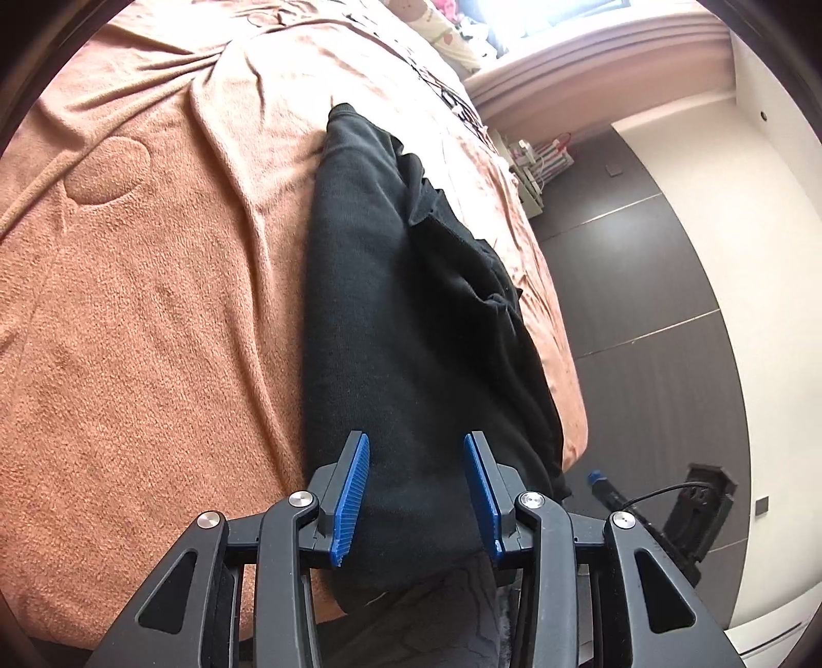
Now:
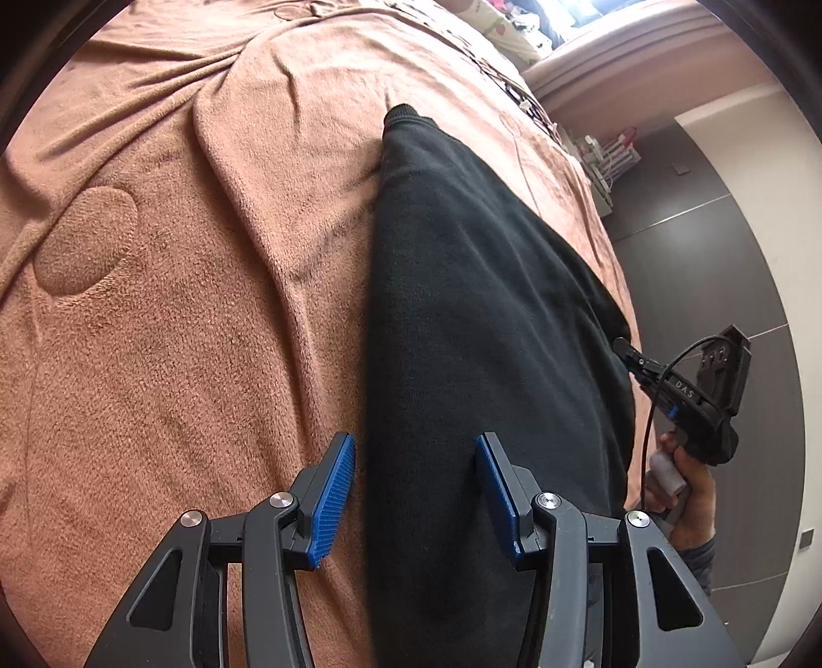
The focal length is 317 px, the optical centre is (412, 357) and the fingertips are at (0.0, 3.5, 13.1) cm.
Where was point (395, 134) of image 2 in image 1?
[336, 123]
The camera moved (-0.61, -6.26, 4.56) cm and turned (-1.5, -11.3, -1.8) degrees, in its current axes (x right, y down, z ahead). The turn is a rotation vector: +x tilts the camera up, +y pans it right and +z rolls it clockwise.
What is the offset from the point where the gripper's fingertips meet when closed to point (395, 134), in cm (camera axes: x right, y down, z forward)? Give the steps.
In image 1: (336, 123)
Lens distortion: too large to triangulate
Depth ≈ 17.6 cm
Right of the camera ≈ -1.2 cm
Down from the camera ≈ -15.2 cm
From the fingertips = (right, down, depth) − fingertips = (-1.2, -15.2, 17.6) − (0.0, 3.5, 13.1) = (-1.2, -18.7, 4.5) cm
If I closed now, would that point be between the fingertips? no
